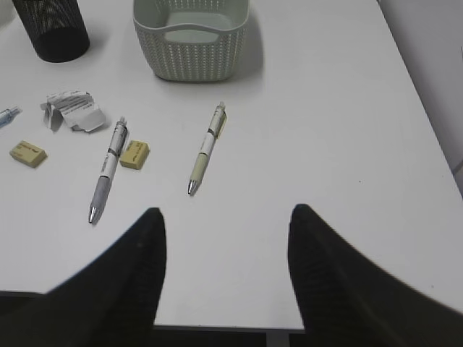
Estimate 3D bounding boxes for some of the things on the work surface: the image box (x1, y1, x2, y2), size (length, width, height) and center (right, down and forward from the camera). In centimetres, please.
- crumpled white paper: [41, 91, 106, 132], [7.8, 2.8, 3.9], [-19.4, -7.2, 42.5] cm

